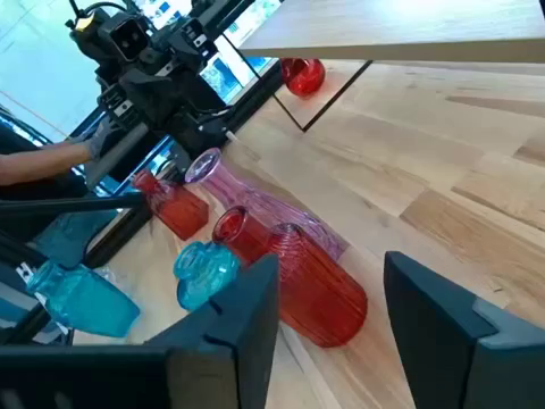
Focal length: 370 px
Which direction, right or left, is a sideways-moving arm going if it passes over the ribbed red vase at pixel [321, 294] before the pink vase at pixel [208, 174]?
left

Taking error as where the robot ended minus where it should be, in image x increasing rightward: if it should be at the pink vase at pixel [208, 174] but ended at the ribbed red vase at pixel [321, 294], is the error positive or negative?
positive

